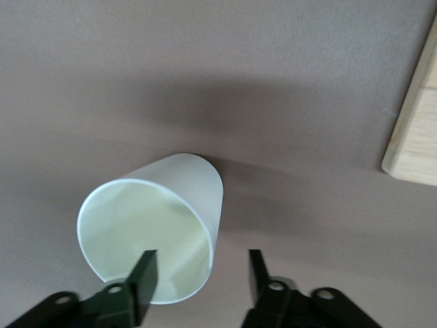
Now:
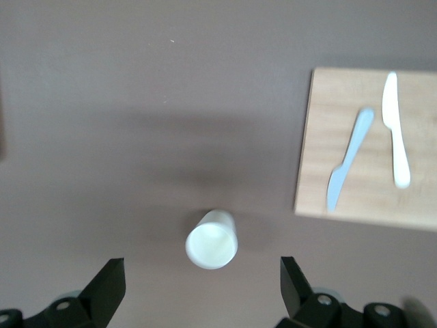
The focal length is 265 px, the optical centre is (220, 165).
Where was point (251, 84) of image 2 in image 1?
out of view
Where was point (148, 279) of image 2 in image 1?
[57, 278]
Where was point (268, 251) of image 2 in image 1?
[294, 256]
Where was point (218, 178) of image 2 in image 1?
[190, 72]
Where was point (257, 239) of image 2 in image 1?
[272, 227]
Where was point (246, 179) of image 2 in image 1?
[261, 76]
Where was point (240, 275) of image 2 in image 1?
[230, 294]
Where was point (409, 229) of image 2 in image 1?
out of view
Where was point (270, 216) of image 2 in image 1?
[312, 177]
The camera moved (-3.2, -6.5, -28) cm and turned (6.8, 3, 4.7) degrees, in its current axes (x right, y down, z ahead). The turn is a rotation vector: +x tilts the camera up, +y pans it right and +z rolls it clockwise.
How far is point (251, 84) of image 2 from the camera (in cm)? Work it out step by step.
In image 1: out of view, so can't triangulate
Estimated depth ≈ 42.9 cm
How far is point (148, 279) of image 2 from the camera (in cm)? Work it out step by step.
In image 1: (57, 278)
Lens distortion: small
Corrected for the turn = (57, 278) rotated by (-6.8, -3, -4.7) degrees = (38, 338)
Parallax in x = 38 - 148 = -110 px
Pixels from centre = 38 - 220 = -182 px
Depth = (focal length * move right - pixels from centre * move ahead) / parallax = (265 * (-3.2) - (-182) * (-28)) / (-110) = (-848 - 5096) / (-110) = -5944 / (-110) = 54.0 cm
